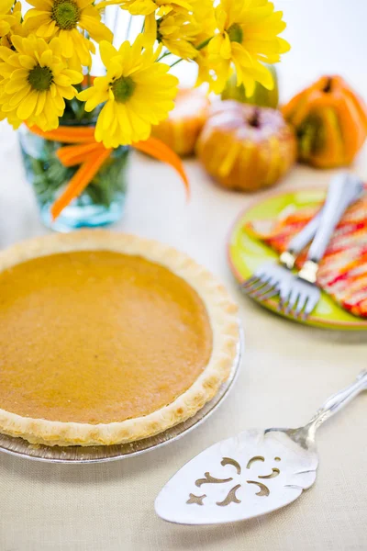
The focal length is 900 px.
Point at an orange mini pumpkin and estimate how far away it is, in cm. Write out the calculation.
Location: (246, 146)
Endpoints: (200, 135), (294, 157)
Size in pixels = sqrt((294 - 200)^2 + (157 - 135)^2) = 97 px
True size: about 9.3 cm
Distance = focal length * true size / size in pixels = 900 * 9.3 / 97 = 86.3 cm
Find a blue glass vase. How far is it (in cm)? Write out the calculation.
Location: (59, 176)
Endpoints: (22, 156), (122, 210)
Size in pixels = sqrt((122 - 22)^2 + (210 - 156)^2) = 114 px
True size: about 9.9 cm
Distance = focal length * true size / size in pixels = 900 * 9.9 / 114 = 78.2 cm
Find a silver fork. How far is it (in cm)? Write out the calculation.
Location: (328, 220)
Endpoints: (290, 316), (352, 176)
Size in pixels = sqrt((352 - 290)^2 + (316 - 176)^2) = 153 px
True size: about 13.0 cm
Distance = focal length * true size / size in pixels = 900 * 13.0 / 153 = 76.5 cm
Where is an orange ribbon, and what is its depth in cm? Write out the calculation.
Location: (95, 159)
Endpoints: (59, 159), (178, 157)
Size in pixels = sqrt((178 - 59)^2 + (159 - 157)^2) = 119 px
True size: about 9.8 cm
Distance = focal length * true size / size in pixels = 900 * 9.8 / 119 = 74.1 cm
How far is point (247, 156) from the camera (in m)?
0.85
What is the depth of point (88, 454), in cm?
62.3
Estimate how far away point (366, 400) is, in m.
0.69
